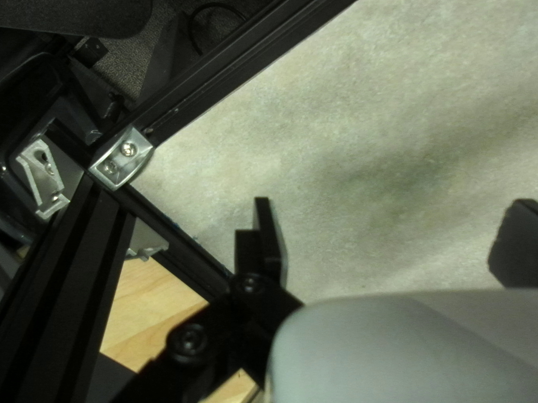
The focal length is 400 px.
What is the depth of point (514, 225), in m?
0.141
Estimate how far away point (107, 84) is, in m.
1.132
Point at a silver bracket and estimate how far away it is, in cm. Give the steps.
Location: (117, 164)
Edge pixels: (98, 179), (144, 137)
Size in the image = sqrt((144 - 98)^2 + (179 - 137)^2) = 62 px
Actual size: about 3.4 cm
Distance from the camera = focal length * actual size / size in the image = 400 * 3.4 / 62 = 21.9 cm
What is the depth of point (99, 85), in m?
1.091
